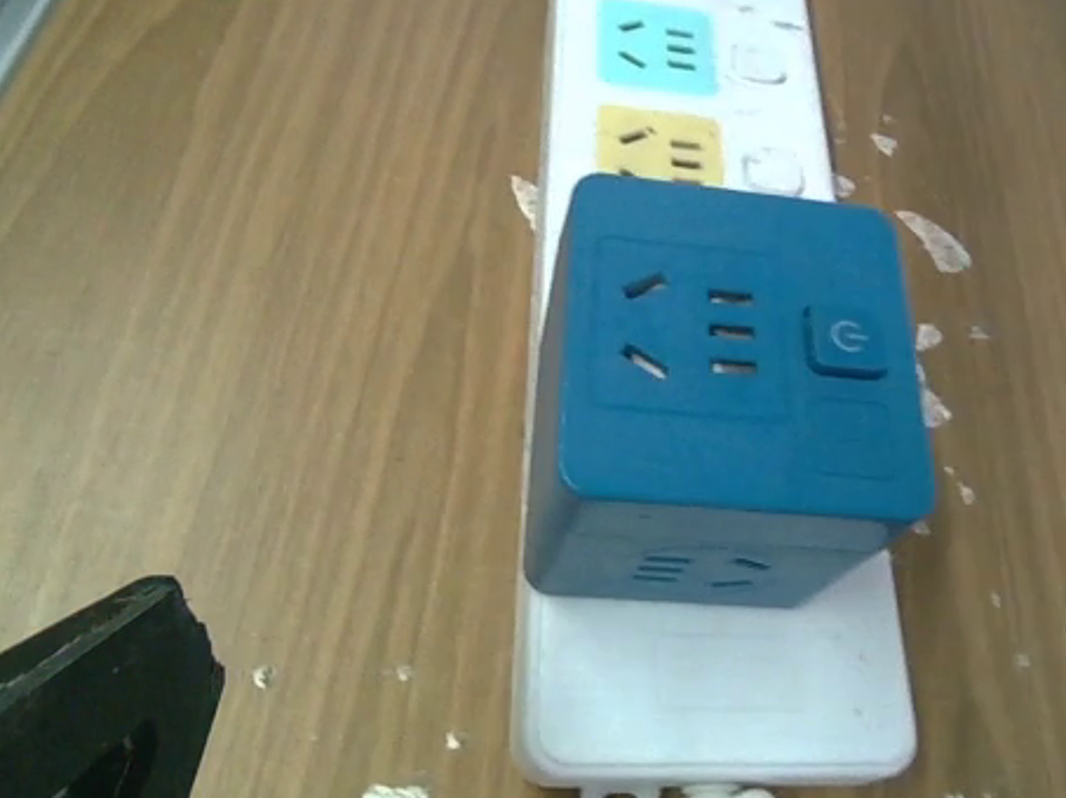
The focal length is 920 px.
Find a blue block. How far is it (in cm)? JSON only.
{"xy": [731, 447], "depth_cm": 13.8}
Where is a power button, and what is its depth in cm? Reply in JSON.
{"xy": [846, 336], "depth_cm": 15.0}
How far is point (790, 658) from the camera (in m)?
0.182
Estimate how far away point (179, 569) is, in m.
0.196
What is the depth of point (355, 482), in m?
0.213
